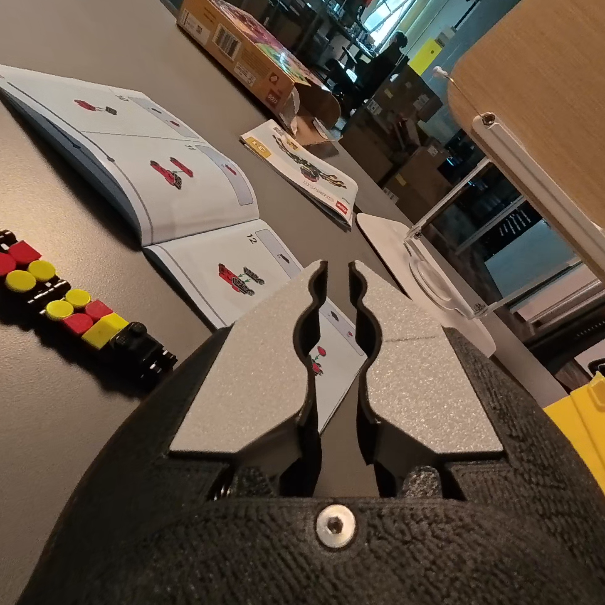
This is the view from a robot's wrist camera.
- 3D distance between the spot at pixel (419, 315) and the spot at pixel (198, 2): 473 millimetres
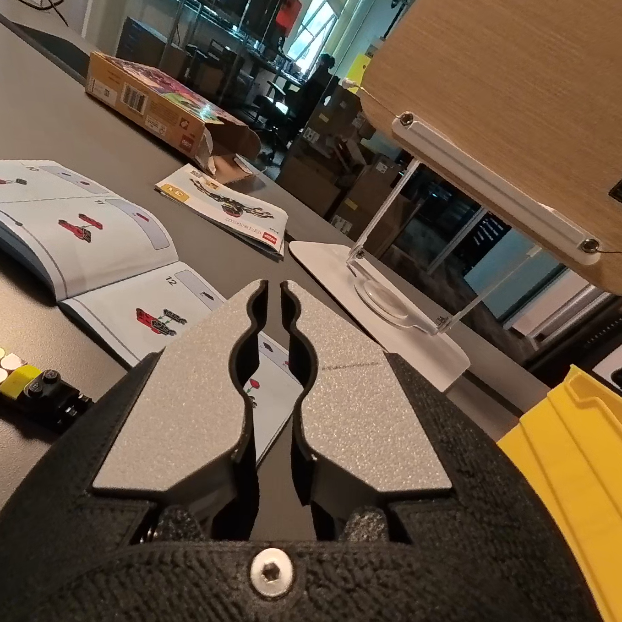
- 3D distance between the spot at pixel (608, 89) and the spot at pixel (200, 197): 371 millimetres
